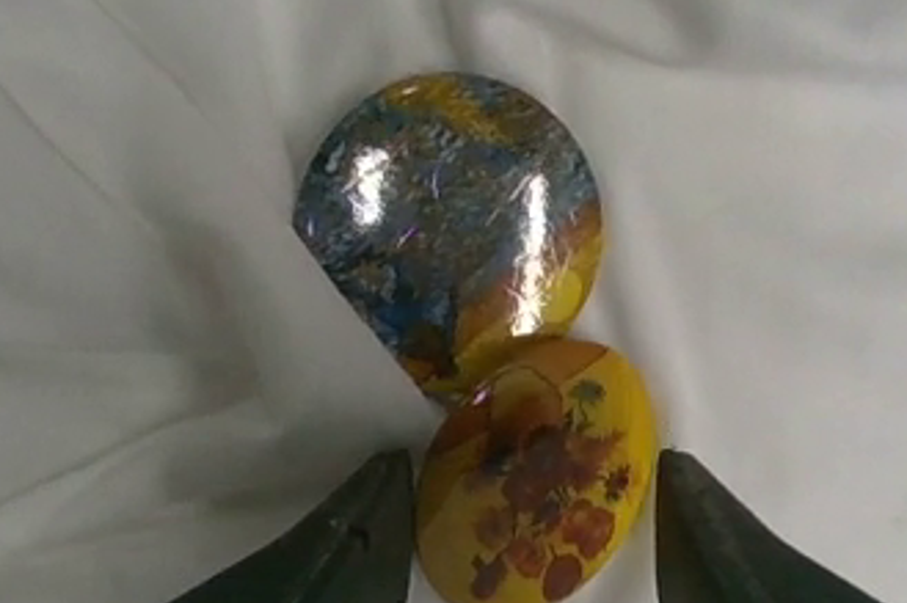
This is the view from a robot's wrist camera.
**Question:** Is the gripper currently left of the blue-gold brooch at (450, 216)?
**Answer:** no

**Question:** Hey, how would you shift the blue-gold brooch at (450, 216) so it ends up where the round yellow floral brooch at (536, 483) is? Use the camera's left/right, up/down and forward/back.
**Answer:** right by 11 mm, down by 37 mm, forward by 7 mm

